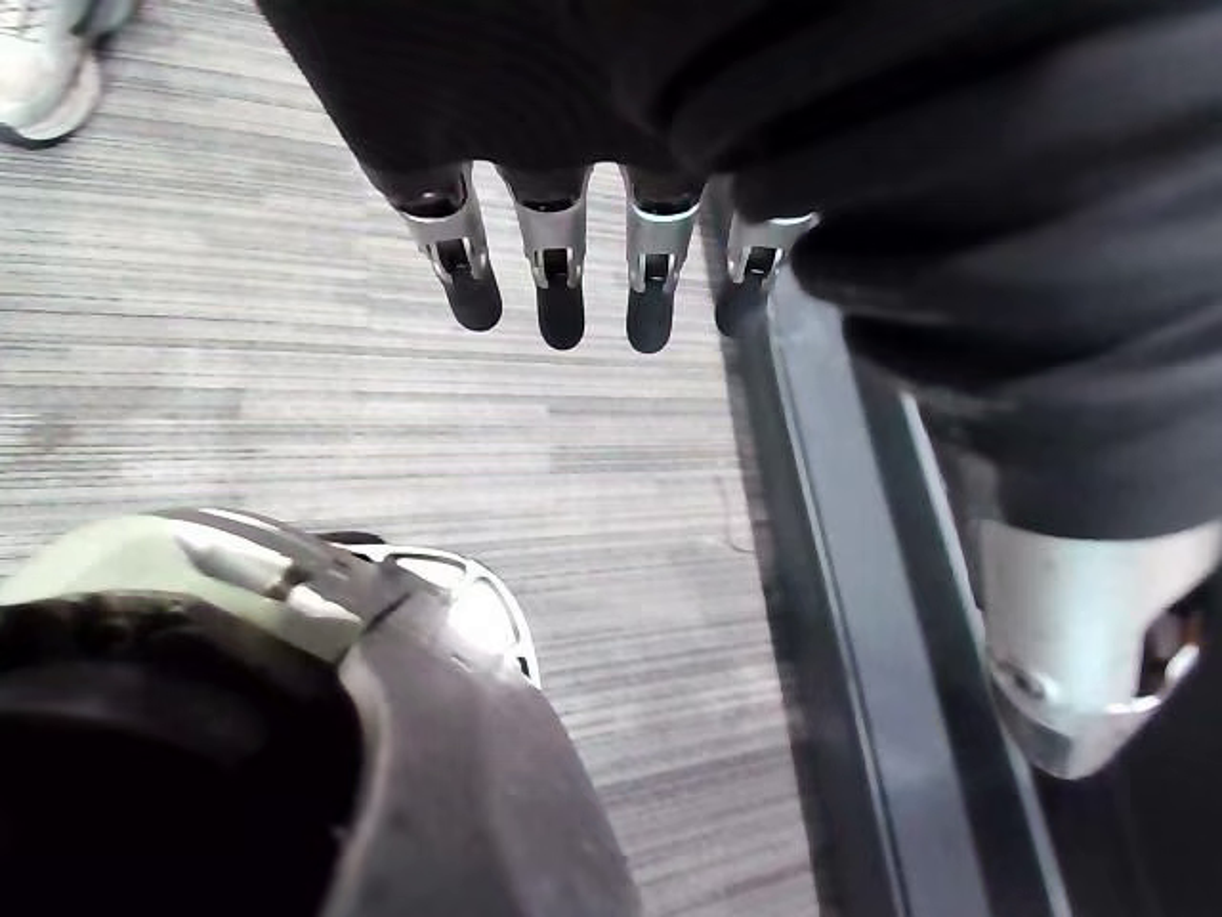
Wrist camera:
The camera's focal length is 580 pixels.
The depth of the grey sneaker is 21.2 inches.
